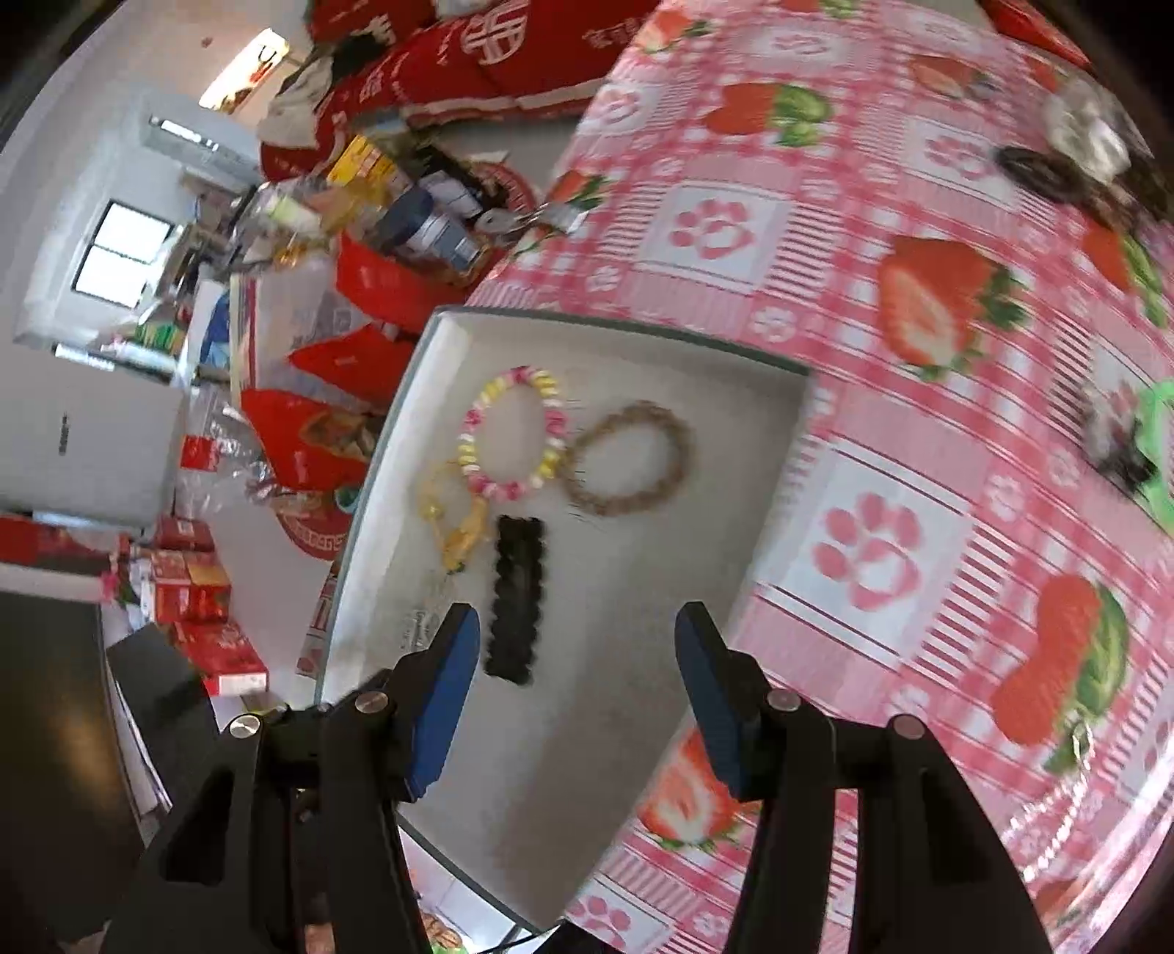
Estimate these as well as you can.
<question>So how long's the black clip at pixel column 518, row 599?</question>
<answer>around 82 millimetres</answer>
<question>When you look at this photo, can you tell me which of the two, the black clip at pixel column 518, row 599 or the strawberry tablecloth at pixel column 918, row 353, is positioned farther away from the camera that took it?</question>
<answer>the black clip</answer>
